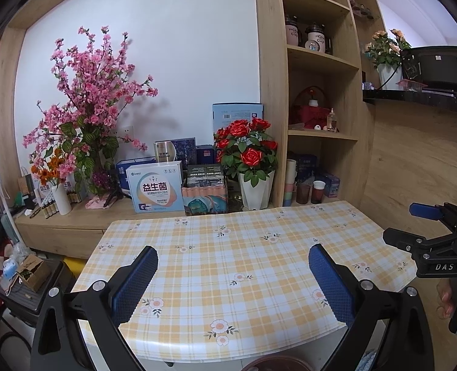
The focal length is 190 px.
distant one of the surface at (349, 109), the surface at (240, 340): The surface at (349, 109).
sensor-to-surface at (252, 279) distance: 47.4 cm.
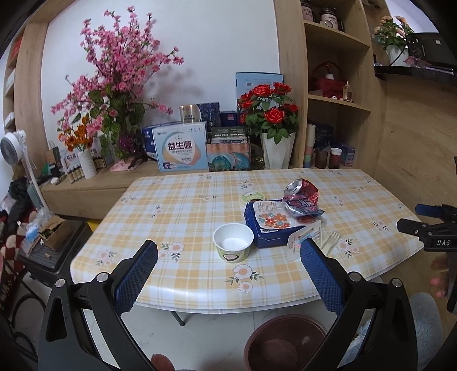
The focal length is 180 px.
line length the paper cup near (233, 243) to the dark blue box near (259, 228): 7.1 cm.
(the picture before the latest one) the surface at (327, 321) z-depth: 31.2 cm.
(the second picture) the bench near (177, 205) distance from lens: 56.5 cm.
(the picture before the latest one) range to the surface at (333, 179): 94.6 cm.
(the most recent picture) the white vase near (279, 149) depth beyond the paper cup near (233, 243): 37.3 cm.
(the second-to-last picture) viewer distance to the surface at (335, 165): 98.3 cm.
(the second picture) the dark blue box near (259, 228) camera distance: 38.3 cm.
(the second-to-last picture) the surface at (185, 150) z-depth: 92.1 cm.
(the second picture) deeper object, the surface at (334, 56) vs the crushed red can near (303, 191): The surface at (334, 56).
